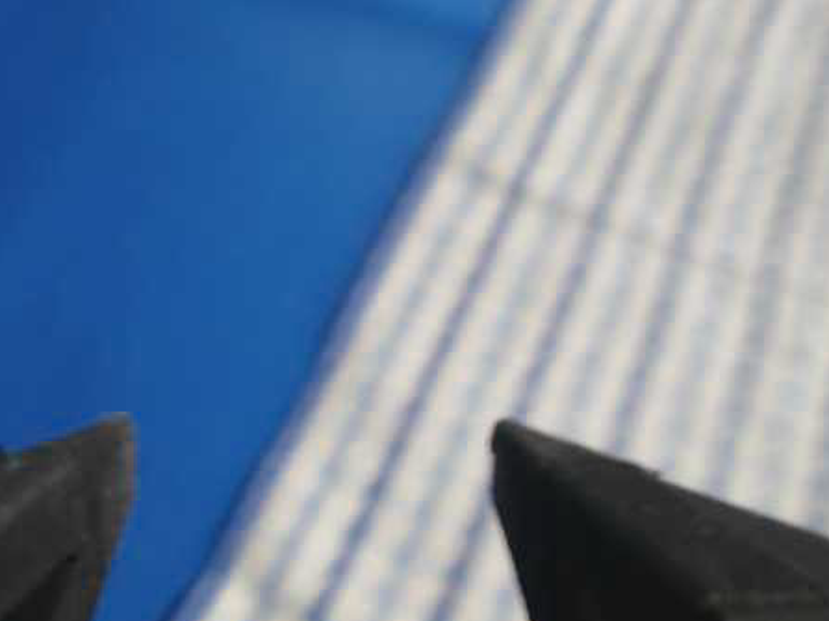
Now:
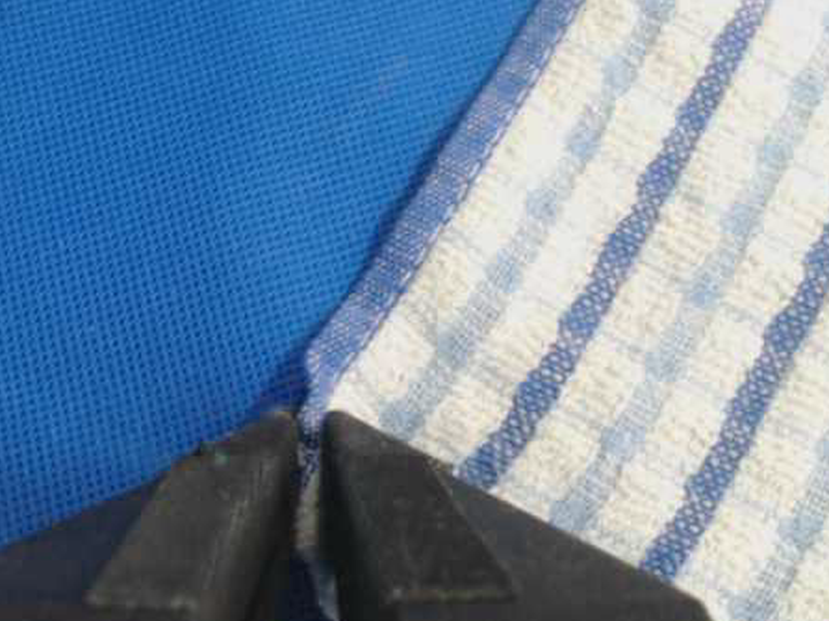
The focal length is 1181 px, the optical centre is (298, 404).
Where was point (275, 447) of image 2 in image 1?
on the gripper
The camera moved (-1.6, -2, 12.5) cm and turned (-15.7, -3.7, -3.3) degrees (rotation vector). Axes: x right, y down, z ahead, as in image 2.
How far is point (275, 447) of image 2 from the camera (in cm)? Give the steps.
Match in image 1: it moves with the camera, so can't triangulate
Estimated depth ≈ 14.7 cm
